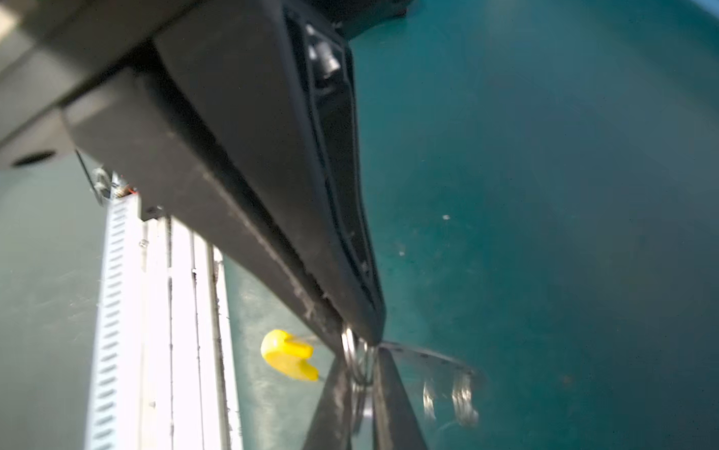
Give me the range from the camera to point 661,343. (Unit: cm) Tell me briefly.
=> Looks like 30.7 centimeters.
what depth is point 335,397 at
(Unit: cm) Tell me briefly.
=> 8.3 centimeters.
Which is more close to camera, point 426,191 or point 277,419? Answer in a sentence.
=> Point 277,419 is closer to the camera.
Compute the depth of point 516,20 in camera coordinates. (Unit: cm) Answer in a sentence.
=> I'd estimate 47.8 centimeters.
Point 661,343 to point 336,322, how far in cm? Tell me briefly.
=> Around 34.5 centimeters, point to point.
If I'm looking through this camera, how far away is point 336,322 in cm? Tell me briefly.
=> Estimated at 9.0 centimeters.
